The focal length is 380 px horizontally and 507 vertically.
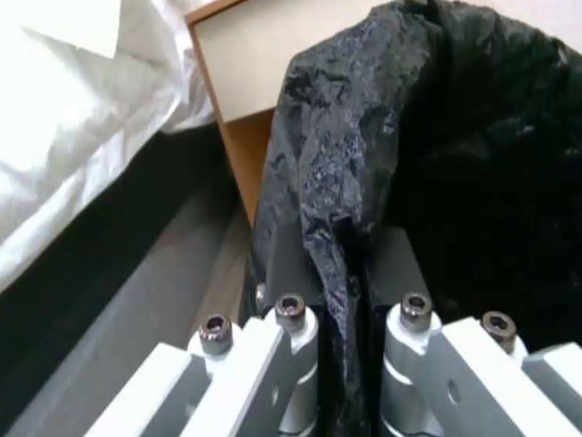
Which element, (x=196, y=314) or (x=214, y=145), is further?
(x=214, y=145)

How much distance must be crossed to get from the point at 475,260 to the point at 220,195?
811 mm

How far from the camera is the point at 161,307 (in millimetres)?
698

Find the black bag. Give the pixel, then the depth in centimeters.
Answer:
[343, 189], 10.8 centimeters

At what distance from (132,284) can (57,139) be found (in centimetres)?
23.5

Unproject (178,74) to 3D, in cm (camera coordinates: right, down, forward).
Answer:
(-18.6, -17.7, 61.8)

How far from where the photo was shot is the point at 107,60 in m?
0.52

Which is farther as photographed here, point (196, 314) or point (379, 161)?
point (196, 314)

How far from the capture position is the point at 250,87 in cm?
69.0

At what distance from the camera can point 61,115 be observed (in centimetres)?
46.4

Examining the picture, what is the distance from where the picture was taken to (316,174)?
113mm

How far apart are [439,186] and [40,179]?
0.45 metres

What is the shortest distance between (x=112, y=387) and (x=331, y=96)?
1.871ft

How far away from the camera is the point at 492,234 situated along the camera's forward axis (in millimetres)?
210

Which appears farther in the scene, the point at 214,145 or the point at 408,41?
the point at 214,145

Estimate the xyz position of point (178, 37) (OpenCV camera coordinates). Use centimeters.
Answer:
(-23.0, -27.6, 76.3)

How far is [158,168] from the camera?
709 mm

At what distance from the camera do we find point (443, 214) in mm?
204
